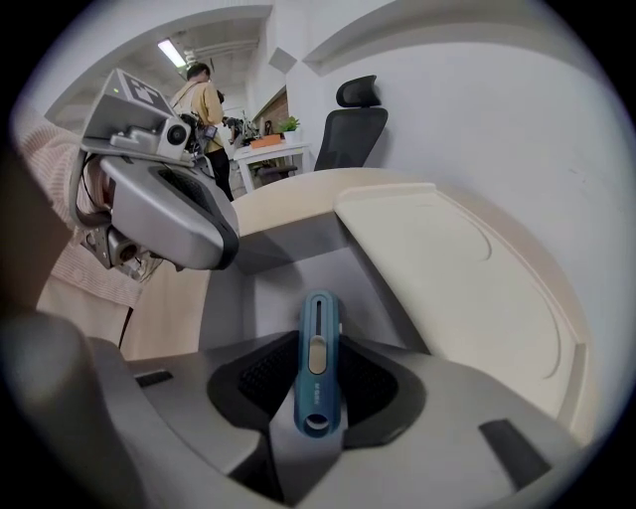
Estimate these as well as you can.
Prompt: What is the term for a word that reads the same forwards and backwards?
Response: A palindrome

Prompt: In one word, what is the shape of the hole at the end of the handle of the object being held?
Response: Round

Prompt: Give me the depth of pixel x=281, y=148.
Response: 980 millimetres

Prompt: How far away does the box located at x=261, y=304 sit from the point where this was shot?
Response: 138 millimetres

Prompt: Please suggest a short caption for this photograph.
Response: Gripper holding a utility knife

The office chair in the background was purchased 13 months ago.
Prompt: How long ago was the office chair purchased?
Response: 13 months ago

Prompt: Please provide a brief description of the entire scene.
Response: A gripper holds a blue utility knife above an open grey container on a light-coloured table, with a cream tray or lid to the right. Another grey device fitted with a camera is visible on the left. In the background, there are a black office chair, a white table with a plant, and a standing person.

